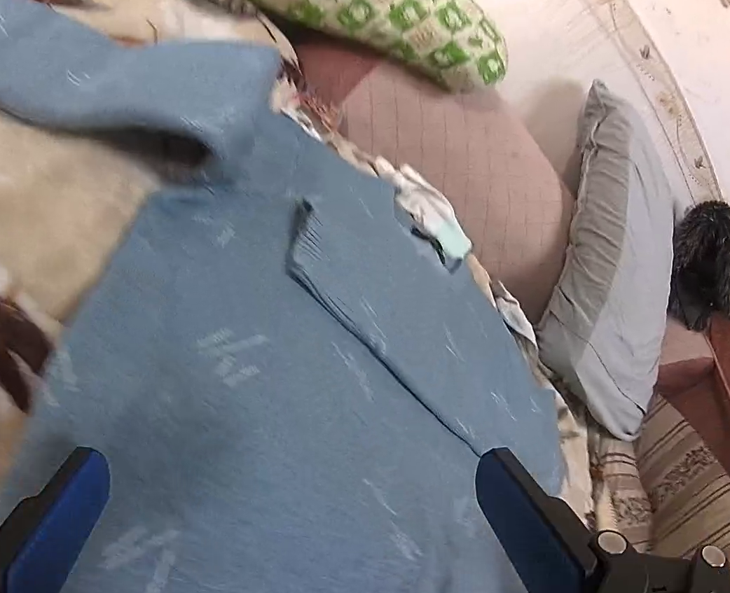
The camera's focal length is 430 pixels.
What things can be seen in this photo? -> A blue sweater, several pillows or cushions, patterned fabric, something black and fluffy, and two gripper fingers are in view.
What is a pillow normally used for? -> It is used to support the head or body while resting.
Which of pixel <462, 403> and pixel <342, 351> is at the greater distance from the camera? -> pixel <462, 403>
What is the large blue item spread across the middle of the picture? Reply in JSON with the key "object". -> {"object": "sweater"}
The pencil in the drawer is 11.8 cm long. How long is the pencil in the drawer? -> 11.8 cm
